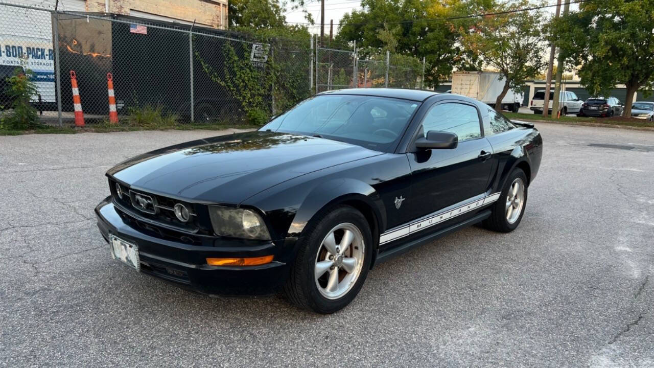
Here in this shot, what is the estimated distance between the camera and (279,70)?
45.5ft

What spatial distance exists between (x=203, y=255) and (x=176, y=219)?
31cm

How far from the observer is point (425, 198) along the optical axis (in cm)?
371

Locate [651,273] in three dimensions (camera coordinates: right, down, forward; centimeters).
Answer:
(266, 74, 407)

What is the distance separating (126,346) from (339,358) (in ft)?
3.70

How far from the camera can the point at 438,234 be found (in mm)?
3957

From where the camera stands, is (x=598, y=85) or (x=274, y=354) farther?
(x=598, y=85)

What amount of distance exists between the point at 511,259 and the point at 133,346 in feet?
10.3

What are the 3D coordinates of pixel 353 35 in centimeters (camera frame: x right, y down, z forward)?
(225, -1272, 4244)

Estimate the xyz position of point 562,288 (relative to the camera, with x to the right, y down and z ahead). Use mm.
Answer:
(1748, 776, 3693)

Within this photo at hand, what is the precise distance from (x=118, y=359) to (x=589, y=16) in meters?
25.8

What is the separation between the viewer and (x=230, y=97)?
13398 mm

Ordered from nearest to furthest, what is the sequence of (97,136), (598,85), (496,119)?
(496,119), (97,136), (598,85)

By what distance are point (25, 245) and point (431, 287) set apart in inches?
126

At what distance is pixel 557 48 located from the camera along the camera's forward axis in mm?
27219

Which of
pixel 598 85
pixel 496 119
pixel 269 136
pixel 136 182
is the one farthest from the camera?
pixel 598 85

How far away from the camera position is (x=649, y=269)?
417cm

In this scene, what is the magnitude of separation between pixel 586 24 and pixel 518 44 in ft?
21.1

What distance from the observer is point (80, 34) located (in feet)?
36.5

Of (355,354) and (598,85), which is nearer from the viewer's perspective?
(355,354)

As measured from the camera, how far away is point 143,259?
2.81 metres

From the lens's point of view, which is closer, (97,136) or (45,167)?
(45,167)

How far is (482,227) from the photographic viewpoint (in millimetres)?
5195
